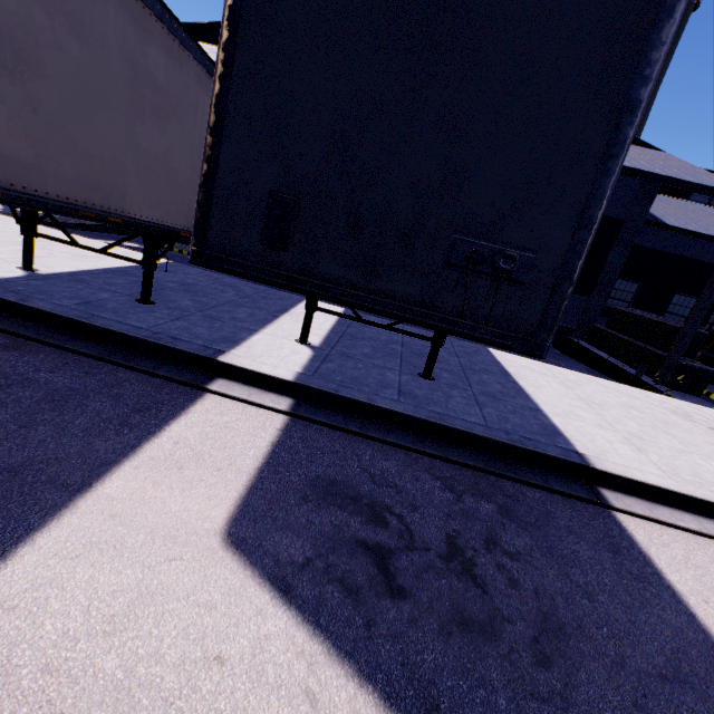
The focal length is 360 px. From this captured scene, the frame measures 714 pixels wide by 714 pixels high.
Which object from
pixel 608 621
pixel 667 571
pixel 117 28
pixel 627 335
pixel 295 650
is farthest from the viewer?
pixel 627 335

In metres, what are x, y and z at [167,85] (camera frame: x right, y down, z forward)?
(-2.66, -3.83, 5.03)

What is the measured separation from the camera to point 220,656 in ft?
6.31

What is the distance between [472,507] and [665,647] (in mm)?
1606

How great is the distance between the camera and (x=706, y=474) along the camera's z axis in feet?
16.9

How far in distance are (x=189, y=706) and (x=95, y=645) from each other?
59cm

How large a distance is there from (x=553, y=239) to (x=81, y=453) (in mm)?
3965

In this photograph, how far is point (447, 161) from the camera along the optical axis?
2227 mm

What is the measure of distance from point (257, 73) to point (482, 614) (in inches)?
154

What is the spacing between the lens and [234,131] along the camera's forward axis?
2326mm

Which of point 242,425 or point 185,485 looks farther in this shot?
point 242,425

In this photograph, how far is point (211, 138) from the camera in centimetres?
236

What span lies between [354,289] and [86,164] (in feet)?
13.1

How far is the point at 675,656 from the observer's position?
8.50 feet

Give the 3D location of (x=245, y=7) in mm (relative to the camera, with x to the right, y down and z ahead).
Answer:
(-675, -2126, 2170)

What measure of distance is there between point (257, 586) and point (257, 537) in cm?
39

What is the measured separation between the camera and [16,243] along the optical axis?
7.71 metres

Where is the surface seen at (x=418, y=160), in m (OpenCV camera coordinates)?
(0.39, -1.24, 2.24)

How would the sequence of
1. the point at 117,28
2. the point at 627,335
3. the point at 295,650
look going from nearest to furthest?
the point at 295,650, the point at 117,28, the point at 627,335

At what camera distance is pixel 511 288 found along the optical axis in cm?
234

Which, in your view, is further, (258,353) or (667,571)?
(258,353)

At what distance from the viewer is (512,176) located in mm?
2205

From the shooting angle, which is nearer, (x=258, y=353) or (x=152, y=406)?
(x=152, y=406)
